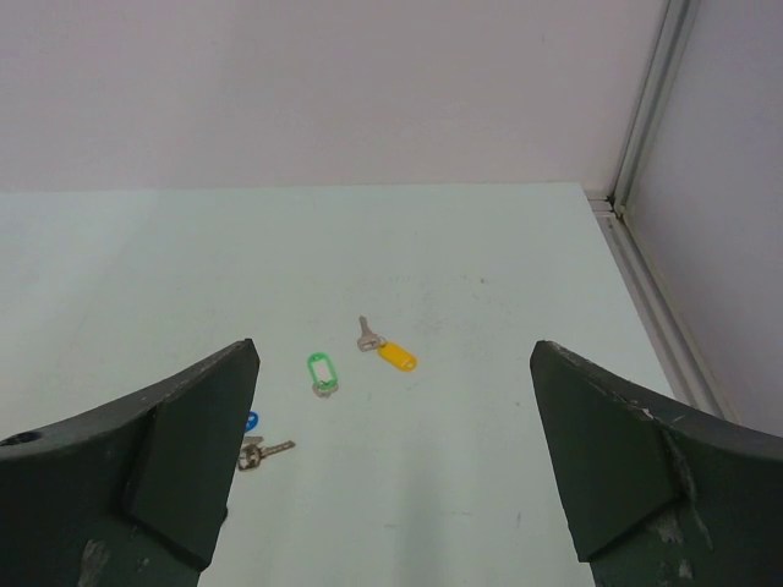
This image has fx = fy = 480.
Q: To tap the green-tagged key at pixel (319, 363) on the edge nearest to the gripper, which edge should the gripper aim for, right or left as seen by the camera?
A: Right
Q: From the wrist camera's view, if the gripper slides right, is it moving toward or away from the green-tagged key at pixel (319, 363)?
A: Away from
